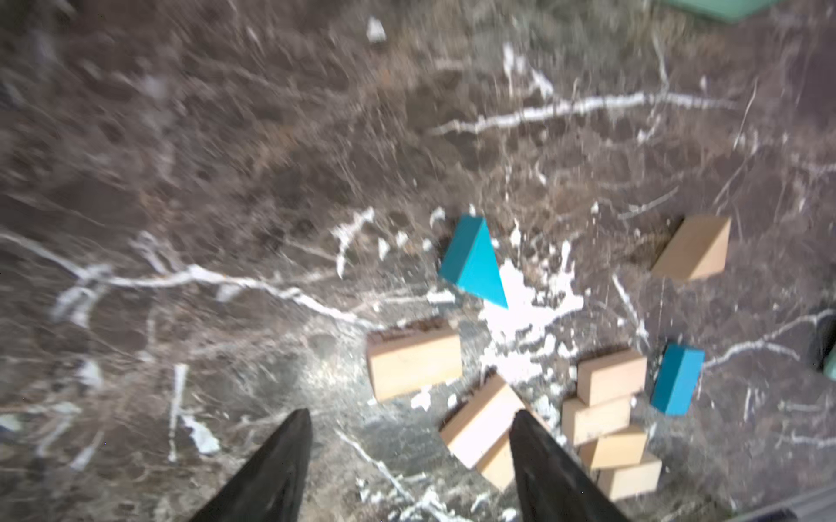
Question: Measure the sideways offset of the tan triangle at pixel x=692, y=258 from the jaws. Measure in millimetres. No need to be exact.
Answer: 221mm to the right, more or less.

Question: Which direction and how far sideways to align the fingertips with the teal rectangular block at pixel x=683, y=359, in millimetres? No need to be exact.
Answer: I'd say 245mm to the right.

Question: What translation, sideways and vertical only, points the jaws at the teal triangle at pixel x=468, y=269, in millimetres? No need to be exact.
Answer: Move 34mm to the right and 10mm up to align with the teal triangle at pixel x=468, y=269.

Question: how far forward must the claw go to be level with the teal triangle at pixel x=468, y=269
Measure in millimetres. No need to be exact.
Answer: Roughly 83mm.

